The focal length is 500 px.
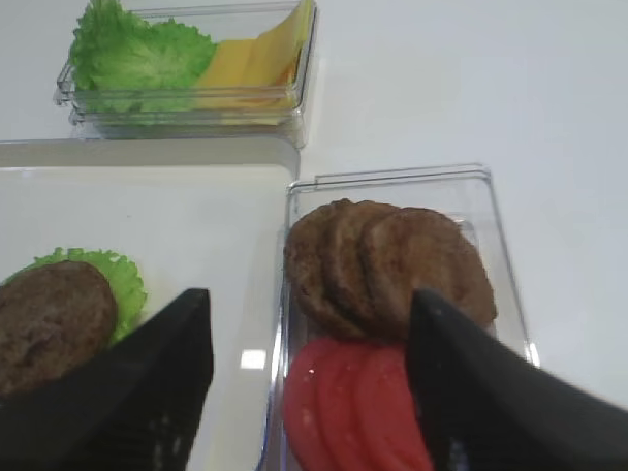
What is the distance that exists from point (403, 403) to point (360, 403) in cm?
2.5

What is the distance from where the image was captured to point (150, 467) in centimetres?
8.9

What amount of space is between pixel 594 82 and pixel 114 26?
0.405 m

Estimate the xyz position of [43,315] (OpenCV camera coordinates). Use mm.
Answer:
(-170, 50, 320)

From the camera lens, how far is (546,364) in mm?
303

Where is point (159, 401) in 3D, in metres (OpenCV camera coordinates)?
(-0.028, 0.030, 0.092)

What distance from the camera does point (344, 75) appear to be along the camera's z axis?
1.487 ft

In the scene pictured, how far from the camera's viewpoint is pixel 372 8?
498 millimetres

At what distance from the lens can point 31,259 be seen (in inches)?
15.49

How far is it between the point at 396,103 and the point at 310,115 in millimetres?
74

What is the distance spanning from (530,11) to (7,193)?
49.1cm

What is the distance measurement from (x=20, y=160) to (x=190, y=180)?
16.2 cm

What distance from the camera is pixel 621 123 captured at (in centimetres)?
38.3

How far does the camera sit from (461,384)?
92mm

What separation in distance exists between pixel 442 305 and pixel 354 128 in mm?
327

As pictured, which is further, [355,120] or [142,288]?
[355,120]

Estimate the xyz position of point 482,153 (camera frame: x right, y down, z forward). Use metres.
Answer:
(0.129, -0.063, 0.387)

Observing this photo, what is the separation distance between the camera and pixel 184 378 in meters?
0.107

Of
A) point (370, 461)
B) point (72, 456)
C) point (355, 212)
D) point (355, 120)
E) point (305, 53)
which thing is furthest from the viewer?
point (355, 120)

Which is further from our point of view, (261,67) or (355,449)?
(261,67)

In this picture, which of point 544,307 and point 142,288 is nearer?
point 544,307

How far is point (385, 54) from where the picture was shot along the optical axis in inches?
18.13

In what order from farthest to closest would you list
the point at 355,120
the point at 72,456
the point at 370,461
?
the point at 355,120
the point at 370,461
the point at 72,456
